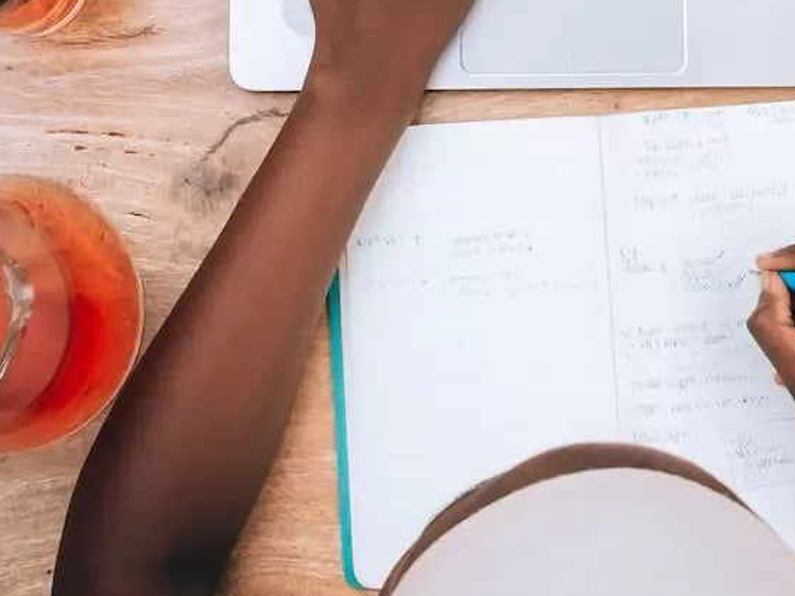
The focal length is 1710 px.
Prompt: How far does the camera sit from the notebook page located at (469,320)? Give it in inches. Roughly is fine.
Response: 31 inches

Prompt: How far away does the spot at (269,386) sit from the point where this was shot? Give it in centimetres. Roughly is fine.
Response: 74 centimetres

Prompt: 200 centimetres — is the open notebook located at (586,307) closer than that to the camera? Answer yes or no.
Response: Yes

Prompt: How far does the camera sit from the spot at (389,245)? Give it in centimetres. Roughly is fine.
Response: 78 centimetres

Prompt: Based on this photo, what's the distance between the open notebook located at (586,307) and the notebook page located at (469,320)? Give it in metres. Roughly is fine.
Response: 0.05 metres

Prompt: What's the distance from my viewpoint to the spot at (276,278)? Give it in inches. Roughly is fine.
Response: 29 inches

